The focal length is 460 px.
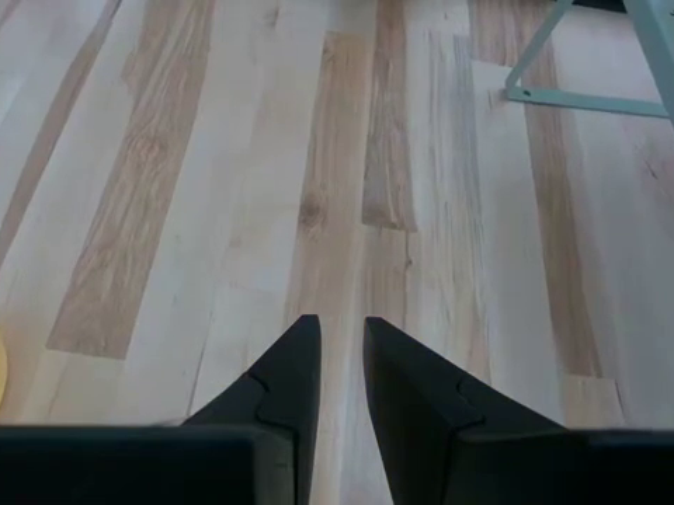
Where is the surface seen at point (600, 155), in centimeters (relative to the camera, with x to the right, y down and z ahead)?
(21.3, -7.9, 38.6)

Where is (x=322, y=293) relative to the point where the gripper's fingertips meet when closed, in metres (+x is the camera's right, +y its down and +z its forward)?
(-0.012, 0.007, 0.185)

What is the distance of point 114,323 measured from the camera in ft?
0.863

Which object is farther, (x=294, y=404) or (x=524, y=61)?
(x=524, y=61)

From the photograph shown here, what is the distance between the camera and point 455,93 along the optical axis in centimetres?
39.2

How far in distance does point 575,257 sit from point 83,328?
13.09 inches

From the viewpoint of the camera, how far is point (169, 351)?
10.30 inches

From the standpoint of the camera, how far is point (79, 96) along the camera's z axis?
13.01 inches

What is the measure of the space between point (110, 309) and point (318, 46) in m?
0.275

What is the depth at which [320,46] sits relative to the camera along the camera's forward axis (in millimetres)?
393

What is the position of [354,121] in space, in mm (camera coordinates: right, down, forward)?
(13, -104, 362)

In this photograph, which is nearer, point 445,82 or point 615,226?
point 615,226

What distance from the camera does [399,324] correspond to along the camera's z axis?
0.294 metres

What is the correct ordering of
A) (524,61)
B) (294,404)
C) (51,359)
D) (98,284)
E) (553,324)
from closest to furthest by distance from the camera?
(294,404), (51,359), (98,284), (553,324), (524,61)

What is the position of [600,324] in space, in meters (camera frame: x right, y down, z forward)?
(0.176, 0.049, 0.317)

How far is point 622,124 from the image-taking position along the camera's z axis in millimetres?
407

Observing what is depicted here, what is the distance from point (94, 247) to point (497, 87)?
347mm

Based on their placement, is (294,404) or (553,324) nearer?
(294,404)

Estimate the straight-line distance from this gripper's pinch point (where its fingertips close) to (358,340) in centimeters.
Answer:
17.9

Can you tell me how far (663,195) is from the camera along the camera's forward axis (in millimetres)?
377

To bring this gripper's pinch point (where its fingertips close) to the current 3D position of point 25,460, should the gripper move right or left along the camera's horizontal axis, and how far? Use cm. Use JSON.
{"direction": "left", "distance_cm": 2.6}

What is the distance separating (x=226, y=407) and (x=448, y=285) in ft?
0.871

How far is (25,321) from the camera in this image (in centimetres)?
25.4

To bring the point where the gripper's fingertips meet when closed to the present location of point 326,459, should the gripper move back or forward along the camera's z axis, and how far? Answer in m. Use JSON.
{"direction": "forward", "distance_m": 0.142}

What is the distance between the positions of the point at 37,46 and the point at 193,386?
11.90 inches

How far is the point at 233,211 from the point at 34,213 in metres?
0.131

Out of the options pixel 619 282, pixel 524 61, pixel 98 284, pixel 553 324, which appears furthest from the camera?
pixel 524 61
